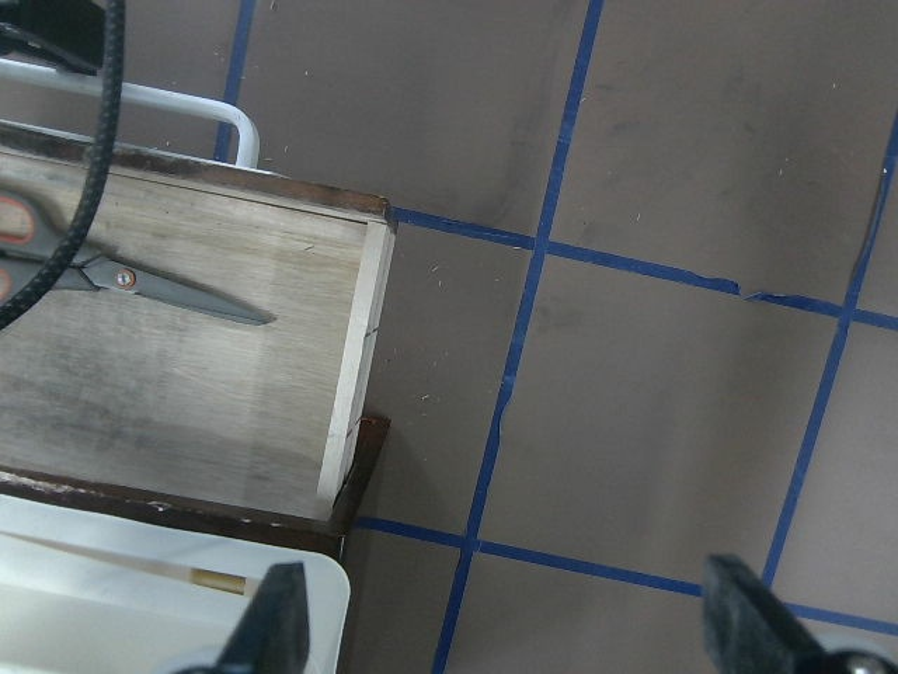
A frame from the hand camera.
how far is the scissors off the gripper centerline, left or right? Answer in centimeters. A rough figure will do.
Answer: left by 24 cm
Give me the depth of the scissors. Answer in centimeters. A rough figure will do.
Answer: around 36 cm
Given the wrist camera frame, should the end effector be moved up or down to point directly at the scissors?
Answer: up
